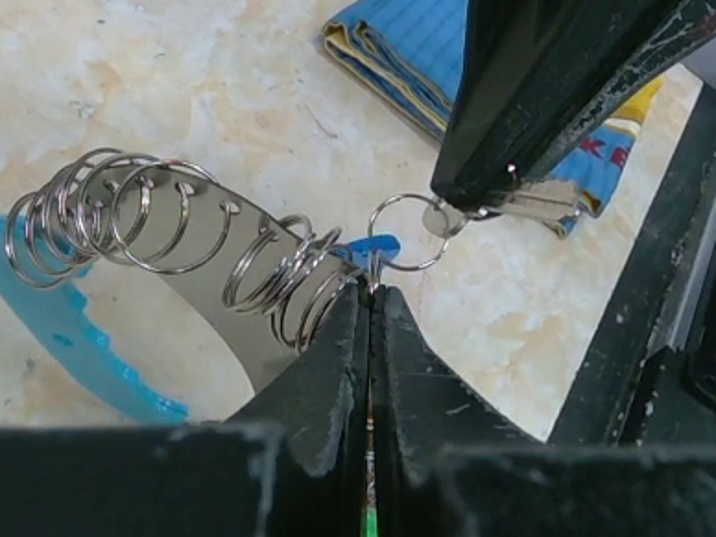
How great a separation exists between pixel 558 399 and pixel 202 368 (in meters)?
0.176

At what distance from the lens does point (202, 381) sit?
0.290 metres

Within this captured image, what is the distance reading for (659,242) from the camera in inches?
19.24

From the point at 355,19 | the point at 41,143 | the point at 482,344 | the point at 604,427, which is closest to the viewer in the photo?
the point at 41,143

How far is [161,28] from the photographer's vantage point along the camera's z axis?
378 mm

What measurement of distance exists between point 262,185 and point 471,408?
279mm

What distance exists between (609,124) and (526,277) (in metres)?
0.144

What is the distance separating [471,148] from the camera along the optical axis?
0.139m

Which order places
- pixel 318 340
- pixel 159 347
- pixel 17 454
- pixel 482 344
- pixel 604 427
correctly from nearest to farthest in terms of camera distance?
pixel 17 454 → pixel 318 340 → pixel 159 347 → pixel 482 344 → pixel 604 427

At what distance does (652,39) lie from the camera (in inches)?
4.92

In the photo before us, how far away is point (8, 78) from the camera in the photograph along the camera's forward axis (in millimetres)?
323

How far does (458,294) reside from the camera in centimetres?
36.9

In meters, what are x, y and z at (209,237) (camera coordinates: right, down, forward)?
(-0.030, -0.006, 0.145)

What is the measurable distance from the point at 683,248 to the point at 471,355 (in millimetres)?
231

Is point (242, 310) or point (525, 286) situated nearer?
point (242, 310)

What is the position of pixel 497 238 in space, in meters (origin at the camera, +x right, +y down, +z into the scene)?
(0.078, -0.017, 0.401)

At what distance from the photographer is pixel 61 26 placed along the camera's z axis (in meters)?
0.351

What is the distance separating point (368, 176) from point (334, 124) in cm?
3.6

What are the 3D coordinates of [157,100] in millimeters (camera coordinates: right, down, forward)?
(-99, -83, 353)

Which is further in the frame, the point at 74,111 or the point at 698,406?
the point at 698,406

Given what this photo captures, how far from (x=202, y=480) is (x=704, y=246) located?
0.505 m

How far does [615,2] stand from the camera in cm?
12.2

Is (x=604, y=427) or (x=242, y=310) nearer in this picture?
(x=242, y=310)
